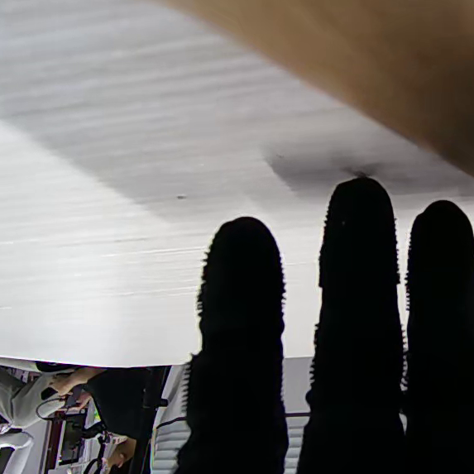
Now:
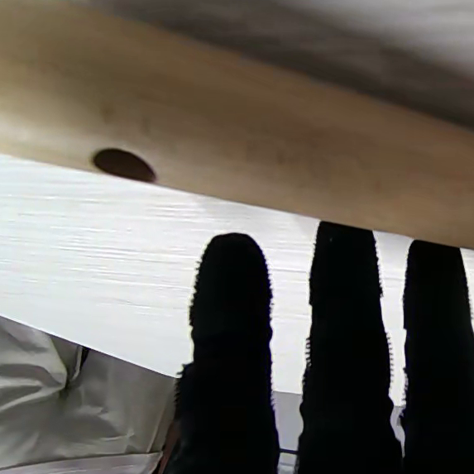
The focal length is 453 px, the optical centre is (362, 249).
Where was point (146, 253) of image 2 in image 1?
out of view
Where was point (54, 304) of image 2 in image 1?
out of view
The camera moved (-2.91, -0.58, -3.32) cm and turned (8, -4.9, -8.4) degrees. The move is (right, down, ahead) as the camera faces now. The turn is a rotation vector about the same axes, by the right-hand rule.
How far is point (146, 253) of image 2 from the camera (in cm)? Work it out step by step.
Same point in image 1: out of view, so can't triangulate
Estimated depth ≈ 20.0 cm
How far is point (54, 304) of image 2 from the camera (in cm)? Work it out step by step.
Same point in image 1: out of view, so can't triangulate
Estimated depth ≈ 30.5 cm
